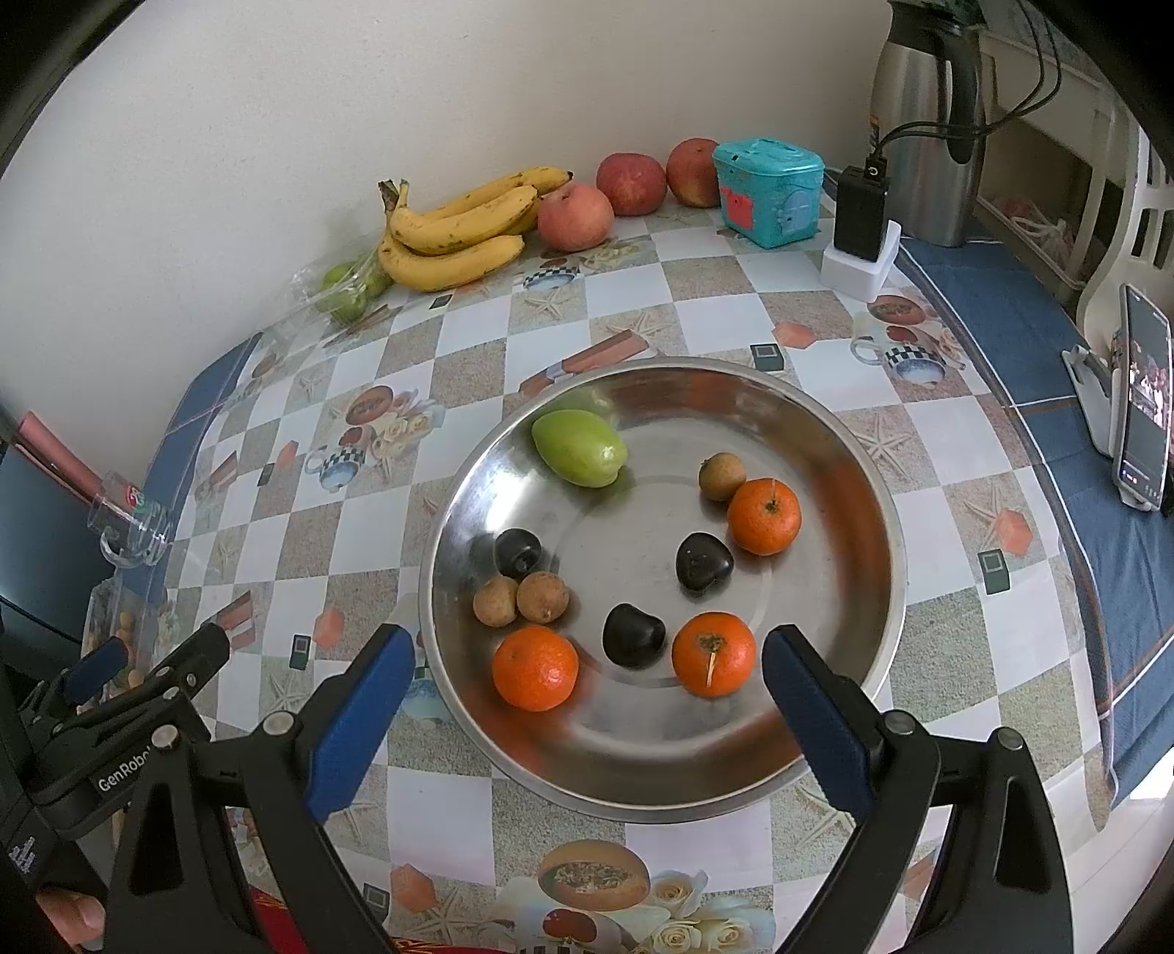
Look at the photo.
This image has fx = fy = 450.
Query: Check this for me: is the green mango narrower than 5.4 inches? Return a boolean.
Result: true
Query: in this photo, which way does the teal box at (767, 191) have to slide to end up at the green mango: right or left?
Result: left
Query: Up or down in the image: which way must the charger block at (863, 235) move to reach the green mango?
Result: down
Query: If the teal box at (767, 191) were slid to the orange at (714, 655), which way would it move in the image, down or up?
Result: down
Query: In the picture, would the charger block at (863, 235) be moved right or left to get to the green mango?
Result: left
Query: Which is it in the photo: is the steel plate at (844, 470) to the left or to the right of the green mango?
Result: right
Query: With the charger block at (863, 235) as the fixed target, is the steel plate at (844, 470) moved down or up in the image?
Result: up
